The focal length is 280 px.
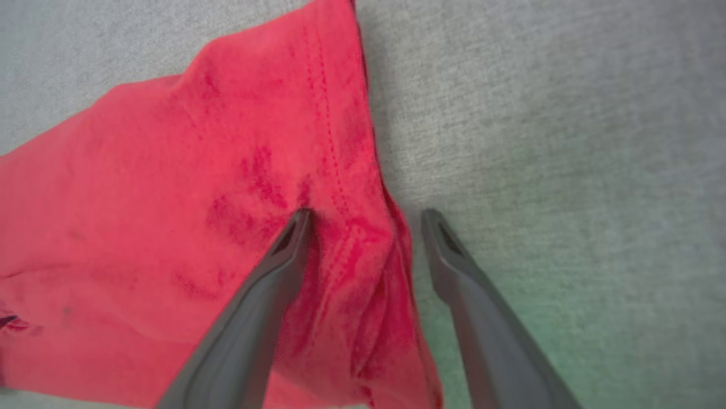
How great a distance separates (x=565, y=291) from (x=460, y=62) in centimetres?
7.7

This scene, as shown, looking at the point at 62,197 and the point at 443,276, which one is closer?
the point at 443,276

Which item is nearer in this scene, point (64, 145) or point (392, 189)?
point (392, 189)

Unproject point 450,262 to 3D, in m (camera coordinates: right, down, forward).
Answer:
(0.024, 0.017, 0.077)

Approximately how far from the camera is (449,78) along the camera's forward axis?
3.45 inches

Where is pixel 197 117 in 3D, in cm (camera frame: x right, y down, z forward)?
(-6.5, -3.3, 10.9)

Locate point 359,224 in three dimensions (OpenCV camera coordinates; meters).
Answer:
(-0.001, 0.007, 0.094)

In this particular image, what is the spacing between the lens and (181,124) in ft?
0.362

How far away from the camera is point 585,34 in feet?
0.250

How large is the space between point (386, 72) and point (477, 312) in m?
0.078

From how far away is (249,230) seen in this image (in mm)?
110

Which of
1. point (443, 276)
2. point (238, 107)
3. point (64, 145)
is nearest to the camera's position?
point (443, 276)

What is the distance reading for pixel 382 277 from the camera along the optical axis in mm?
94

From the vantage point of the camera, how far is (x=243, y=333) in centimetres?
6.2

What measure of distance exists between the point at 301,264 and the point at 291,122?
0.164 feet

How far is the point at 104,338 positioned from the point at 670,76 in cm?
24.9

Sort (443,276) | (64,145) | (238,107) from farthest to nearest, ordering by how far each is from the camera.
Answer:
1. (64,145)
2. (238,107)
3. (443,276)

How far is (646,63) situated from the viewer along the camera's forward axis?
7.2cm

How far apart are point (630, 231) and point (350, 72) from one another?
94 mm

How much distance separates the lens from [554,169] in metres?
0.080

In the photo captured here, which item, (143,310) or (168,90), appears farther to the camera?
(143,310)

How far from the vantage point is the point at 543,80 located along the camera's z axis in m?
0.080

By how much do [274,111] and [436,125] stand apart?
58 mm
